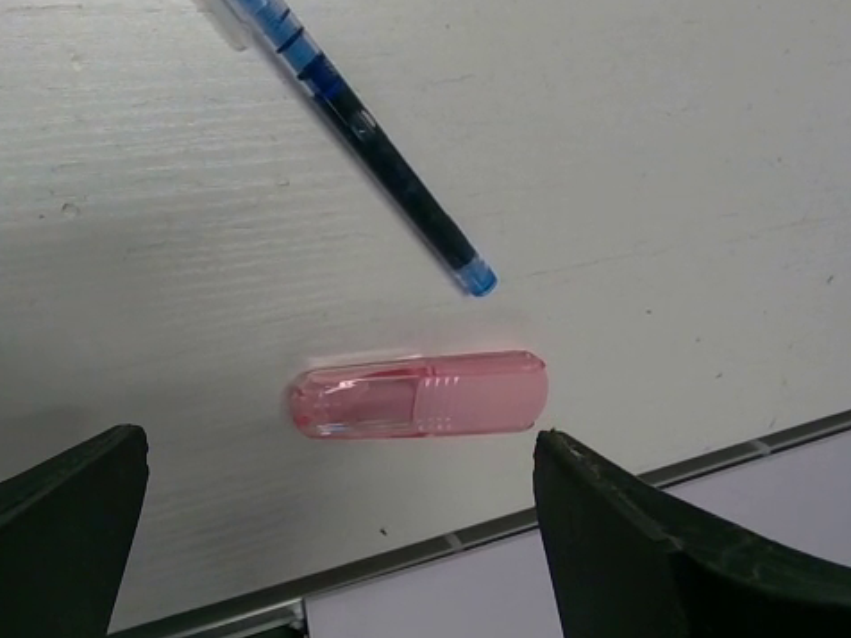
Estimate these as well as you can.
Query: what's the real distance the blue pen seen at (x=340, y=99) to the pink capsule seen at (x=417, y=395)
Answer in metres. Digits only.
Result: 0.089
Query: Does the width of the pink capsule exceed 0.01 metres? Yes or no?
Result: Yes.
Query: depth check: the pink capsule vs the blue pen, which is farther
Result: pink capsule
